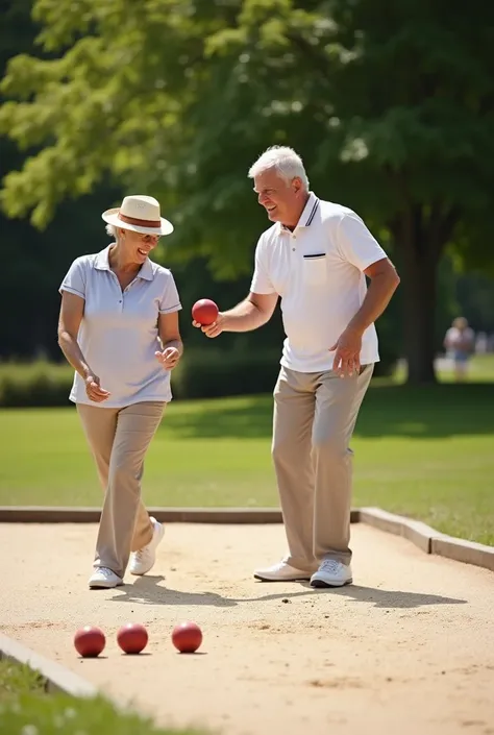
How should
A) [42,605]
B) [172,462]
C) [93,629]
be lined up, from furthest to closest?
[172,462]
[42,605]
[93,629]

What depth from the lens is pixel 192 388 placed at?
6297cm

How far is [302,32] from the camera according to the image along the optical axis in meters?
46.3

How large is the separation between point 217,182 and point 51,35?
9.22 m

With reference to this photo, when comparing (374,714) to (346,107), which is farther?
(346,107)

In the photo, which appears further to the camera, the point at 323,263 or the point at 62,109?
the point at 62,109

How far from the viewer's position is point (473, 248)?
5507 cm

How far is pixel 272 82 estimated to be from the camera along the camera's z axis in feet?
151

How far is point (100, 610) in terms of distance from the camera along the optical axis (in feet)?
42.9

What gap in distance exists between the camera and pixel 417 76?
4663 centimetres

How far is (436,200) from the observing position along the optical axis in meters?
48.2

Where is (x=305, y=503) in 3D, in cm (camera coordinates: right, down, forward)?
(33, 76, 1529)

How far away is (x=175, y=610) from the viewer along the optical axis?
13081mm

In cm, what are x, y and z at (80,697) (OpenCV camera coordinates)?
(-52, 104, 860)

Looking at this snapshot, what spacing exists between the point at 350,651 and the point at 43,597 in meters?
3.16

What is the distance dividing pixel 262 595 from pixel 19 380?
4490cm

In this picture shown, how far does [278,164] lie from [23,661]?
16.7 ft

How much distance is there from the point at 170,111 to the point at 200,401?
7.41 meters

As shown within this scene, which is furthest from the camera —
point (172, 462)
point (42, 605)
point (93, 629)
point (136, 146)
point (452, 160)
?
point (136, 146)

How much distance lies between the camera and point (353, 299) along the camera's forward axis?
14667 millimetres

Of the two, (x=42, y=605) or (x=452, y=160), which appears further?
(x=452, y=160)

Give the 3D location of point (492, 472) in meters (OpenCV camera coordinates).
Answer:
(2.38, 1.02, 26.45)

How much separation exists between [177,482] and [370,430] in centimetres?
1251
